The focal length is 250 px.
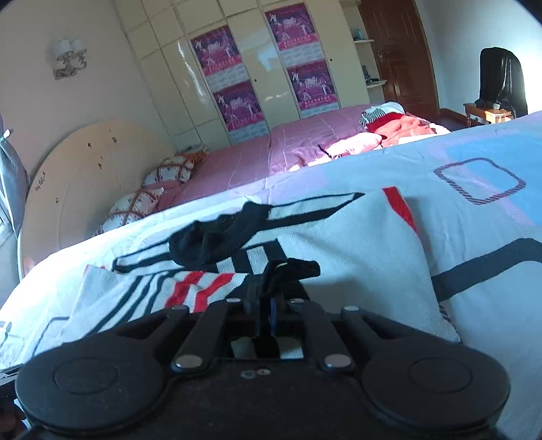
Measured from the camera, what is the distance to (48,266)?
55.0 centimetres

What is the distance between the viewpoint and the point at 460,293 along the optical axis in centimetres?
15.7

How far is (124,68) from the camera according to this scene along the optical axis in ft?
5.793

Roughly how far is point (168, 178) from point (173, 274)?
1.561m

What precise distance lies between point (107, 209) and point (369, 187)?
155.3 centimetres

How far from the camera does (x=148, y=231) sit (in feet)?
1.465

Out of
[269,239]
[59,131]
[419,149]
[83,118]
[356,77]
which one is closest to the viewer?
[269,239]

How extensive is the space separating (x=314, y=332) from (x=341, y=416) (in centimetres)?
3.3

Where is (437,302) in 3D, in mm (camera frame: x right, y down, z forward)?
(126, 51, 150)

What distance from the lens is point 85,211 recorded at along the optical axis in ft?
3.952

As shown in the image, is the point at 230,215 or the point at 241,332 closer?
the point at 241,332

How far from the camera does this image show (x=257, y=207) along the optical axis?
13.85 inches

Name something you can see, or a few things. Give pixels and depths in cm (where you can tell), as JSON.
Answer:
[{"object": "dark chair", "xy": [501, 81]}, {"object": "pink bed", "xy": [271, 152]}, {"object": "sheet", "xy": [491, 210]}, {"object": "sweater", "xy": [356, 244], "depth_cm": 22.3}]

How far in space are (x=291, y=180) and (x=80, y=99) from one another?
1.795 meters

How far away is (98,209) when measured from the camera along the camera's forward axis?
1.315 metres

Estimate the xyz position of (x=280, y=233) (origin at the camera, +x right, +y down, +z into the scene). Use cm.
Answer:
(2.0, 0.2, 29.7)

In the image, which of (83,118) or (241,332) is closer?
(241,332)

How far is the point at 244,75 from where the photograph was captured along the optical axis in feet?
6.968
